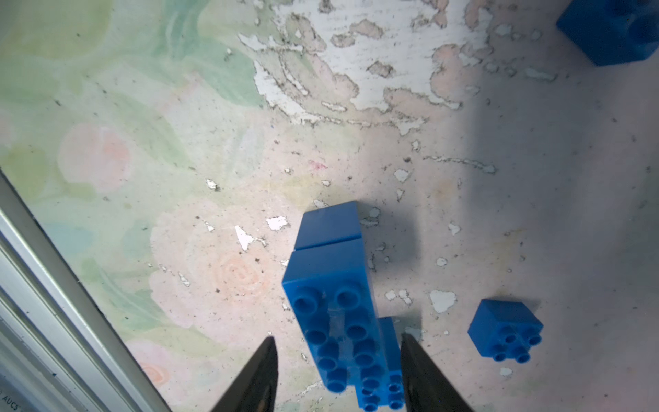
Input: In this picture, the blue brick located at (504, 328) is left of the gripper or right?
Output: Right.
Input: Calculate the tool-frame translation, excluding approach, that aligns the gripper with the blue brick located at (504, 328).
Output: Right: 0.109 metres, down: 0.040 metres.
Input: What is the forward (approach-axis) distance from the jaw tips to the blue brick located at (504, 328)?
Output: 0.040 metres.
